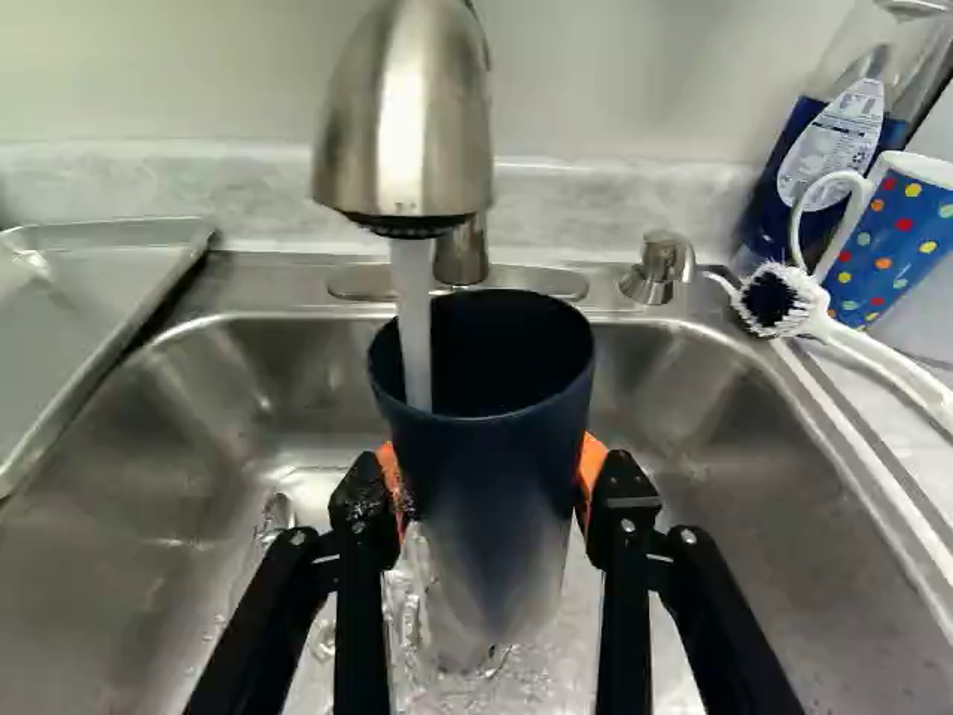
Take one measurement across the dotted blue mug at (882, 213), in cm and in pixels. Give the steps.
Physical size ≈ 12.3 cm
Opposite edges: (878, 162), (891, 306)
Size in pixels = √((891 − 878)² + (306 − 162)²) = 145 px
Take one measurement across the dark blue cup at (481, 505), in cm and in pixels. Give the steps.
Physical size ≈ 16.0 cm
Opposite edges: (481, 291), (481, 636)
Size in pixels = 636 − 291 = 345 px
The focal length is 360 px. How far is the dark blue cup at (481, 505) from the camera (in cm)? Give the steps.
Distance = focal length × physical size / size in pixels = 360 × 16.0 / 345 = 16.7 cm
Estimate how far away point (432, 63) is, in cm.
9.3
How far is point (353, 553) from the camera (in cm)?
11.3
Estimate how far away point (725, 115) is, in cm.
35.3
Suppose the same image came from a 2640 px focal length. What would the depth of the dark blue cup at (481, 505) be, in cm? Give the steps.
Distance = focal length × physical size / size in pixels = 2640 × 16.0 / 345 = 122.4 cm
